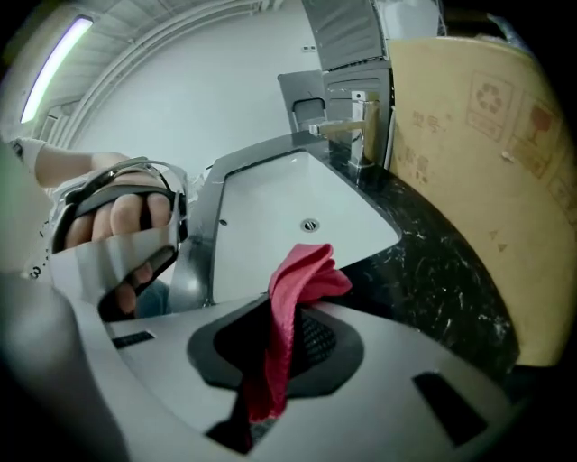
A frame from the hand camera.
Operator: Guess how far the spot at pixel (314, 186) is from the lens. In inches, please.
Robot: 11.8 in
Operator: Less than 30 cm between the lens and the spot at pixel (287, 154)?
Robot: nope
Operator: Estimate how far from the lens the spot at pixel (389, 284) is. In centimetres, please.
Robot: 12.8 cm
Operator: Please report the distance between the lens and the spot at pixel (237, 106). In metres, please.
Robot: 1.421 m
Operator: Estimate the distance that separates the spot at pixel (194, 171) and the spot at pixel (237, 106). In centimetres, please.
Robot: 114.3 cm
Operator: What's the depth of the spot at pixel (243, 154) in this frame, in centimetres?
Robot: 56.2 cm
